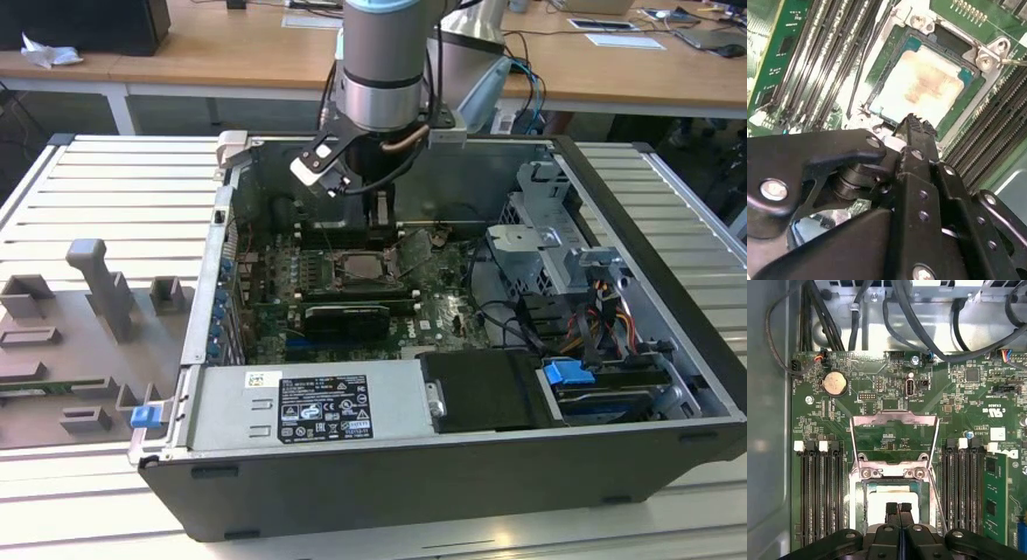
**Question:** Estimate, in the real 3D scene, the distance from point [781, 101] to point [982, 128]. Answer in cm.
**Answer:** 13.4 centimetres

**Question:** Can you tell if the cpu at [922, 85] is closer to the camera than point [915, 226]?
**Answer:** No

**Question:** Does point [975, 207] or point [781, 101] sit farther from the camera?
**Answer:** Point [781, 101]

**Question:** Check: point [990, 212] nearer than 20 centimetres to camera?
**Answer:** Yes

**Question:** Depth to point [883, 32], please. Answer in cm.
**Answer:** 17.1 centimetres

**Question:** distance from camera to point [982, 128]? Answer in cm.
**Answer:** 20.0 centimetres

